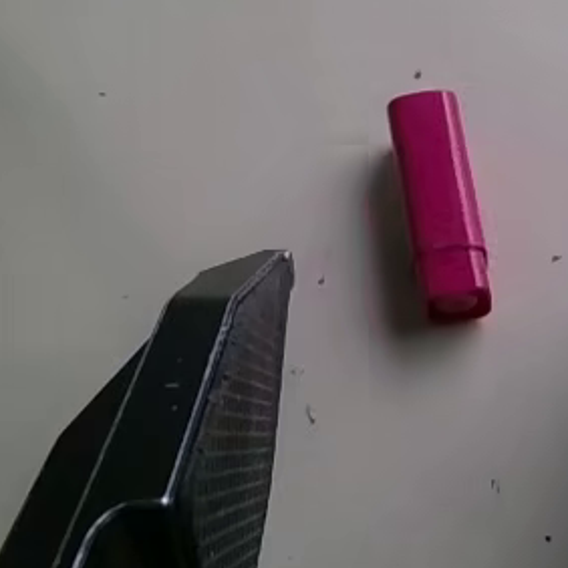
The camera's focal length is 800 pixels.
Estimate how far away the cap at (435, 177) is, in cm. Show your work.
Actual size ~ 3.1 cm
Opposite edges: (419, 90), (462, 318)
Apparent size = sqrt((462 - 419)**2 + (318 - 90)**2) = 232 px
Distance = focal length * actual size / apparent size = 800 * 3.1 / 232 = 10.7 cm
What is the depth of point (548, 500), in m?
0.09
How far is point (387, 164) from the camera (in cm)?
11.7
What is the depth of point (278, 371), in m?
0.09
